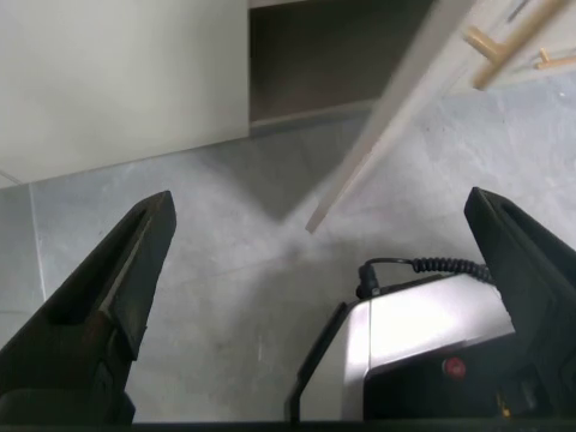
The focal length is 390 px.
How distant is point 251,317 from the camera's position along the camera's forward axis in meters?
0.747

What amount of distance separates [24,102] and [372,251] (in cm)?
62.5

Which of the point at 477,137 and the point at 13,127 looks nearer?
the point at 13,127

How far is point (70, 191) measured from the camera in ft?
2.488

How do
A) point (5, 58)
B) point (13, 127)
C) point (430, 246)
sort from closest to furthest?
point (5, 58)
point (13, 127)
point (430, 246)

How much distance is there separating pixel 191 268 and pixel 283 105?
1.164 ft

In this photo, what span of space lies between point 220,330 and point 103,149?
14.80 inches

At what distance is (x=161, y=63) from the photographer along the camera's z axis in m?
0.465

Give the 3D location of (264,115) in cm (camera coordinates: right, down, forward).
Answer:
(-4.5, -18.1, 71.1)

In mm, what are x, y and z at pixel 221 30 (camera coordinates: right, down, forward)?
(-76, -208, 440)

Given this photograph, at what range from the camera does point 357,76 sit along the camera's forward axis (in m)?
0.761

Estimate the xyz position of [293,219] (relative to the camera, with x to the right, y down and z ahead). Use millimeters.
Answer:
(8, 5, 803)

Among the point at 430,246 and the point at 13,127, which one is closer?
the point at 13,127

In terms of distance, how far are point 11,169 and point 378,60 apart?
0.669 metres

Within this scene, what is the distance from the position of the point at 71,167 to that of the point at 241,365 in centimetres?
45.4

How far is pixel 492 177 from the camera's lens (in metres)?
0.883

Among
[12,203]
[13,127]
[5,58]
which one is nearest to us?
[5,58]

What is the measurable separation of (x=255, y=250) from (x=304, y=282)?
0.116 metres

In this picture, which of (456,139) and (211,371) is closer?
(211,371)

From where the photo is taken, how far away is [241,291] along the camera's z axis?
75.6 cm

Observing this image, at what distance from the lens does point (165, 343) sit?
717mm

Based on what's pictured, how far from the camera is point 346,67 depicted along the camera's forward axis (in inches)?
30.03

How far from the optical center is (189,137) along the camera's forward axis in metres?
0.667
